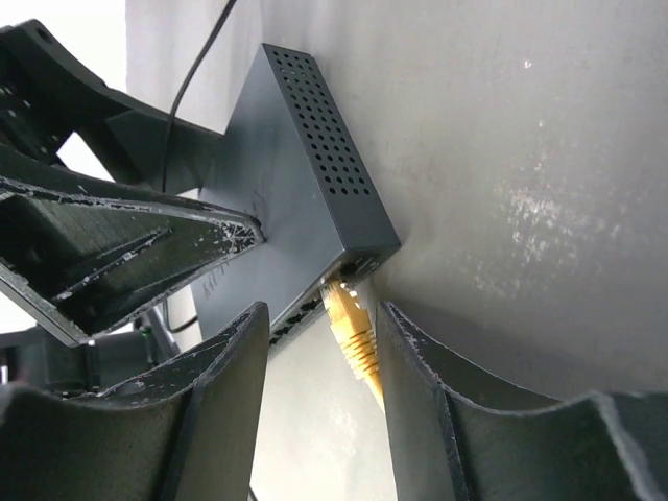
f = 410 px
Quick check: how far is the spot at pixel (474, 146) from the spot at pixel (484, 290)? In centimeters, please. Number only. 4.1
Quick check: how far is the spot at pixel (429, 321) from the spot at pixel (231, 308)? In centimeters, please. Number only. 11.1
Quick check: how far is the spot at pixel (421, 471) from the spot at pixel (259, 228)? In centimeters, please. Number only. 11.7
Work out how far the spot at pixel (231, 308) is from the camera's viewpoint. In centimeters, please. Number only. 20.8
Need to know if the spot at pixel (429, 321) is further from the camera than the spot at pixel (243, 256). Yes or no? no
